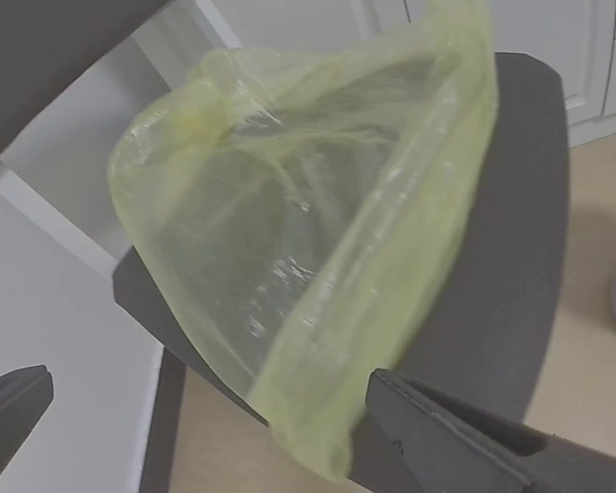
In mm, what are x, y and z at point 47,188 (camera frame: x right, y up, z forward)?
(-422, 89, 461)

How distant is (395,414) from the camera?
93 millimetres

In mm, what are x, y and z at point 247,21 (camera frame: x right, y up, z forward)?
(-73, 325, 440)

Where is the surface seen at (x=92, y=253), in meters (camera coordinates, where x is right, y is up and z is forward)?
(-0.230, -0.012, 0.331)

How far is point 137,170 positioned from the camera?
0.24 metres

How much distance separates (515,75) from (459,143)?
0.16m

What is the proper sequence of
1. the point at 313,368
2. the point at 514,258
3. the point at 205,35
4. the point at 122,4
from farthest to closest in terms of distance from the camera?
the point at 205,35 > the point at 122,4 > the point at 514,258 > the point at 313,368

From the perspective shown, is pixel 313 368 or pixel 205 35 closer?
pixel 313 368

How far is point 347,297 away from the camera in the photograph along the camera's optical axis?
18.7 cm

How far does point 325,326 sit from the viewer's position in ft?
0.60

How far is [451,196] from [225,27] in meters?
0.38

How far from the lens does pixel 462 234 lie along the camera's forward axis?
0.23 meters

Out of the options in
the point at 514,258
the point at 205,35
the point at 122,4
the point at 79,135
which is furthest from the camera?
the point at 79,135

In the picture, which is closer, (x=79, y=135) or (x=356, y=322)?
(x=356, y=322)

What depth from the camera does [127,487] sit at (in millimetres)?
519

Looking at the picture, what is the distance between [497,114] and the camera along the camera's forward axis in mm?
279

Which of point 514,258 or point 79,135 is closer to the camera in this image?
point 514,258

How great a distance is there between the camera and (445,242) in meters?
0.21

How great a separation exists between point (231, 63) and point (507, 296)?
0.964ft

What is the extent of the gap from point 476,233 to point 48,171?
0.60 metres

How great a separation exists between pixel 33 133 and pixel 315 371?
570mm

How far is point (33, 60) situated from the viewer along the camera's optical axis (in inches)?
8.37

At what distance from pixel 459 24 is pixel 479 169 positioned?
13.0cm
